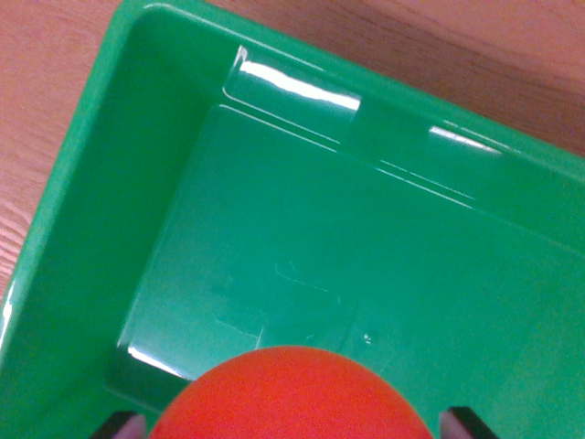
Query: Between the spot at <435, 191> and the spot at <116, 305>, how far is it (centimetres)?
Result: roughly 24.1 centimetres
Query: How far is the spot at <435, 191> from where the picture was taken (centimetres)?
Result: Close to 40.0 centimetres.
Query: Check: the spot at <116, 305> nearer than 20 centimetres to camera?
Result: No.
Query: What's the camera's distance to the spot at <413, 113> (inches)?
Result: The depth is 10.9 inches.
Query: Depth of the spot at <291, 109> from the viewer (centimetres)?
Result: I'd estimate 37.2 centimetres.
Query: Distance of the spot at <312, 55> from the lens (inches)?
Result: Somewhere near 10.7 inches.
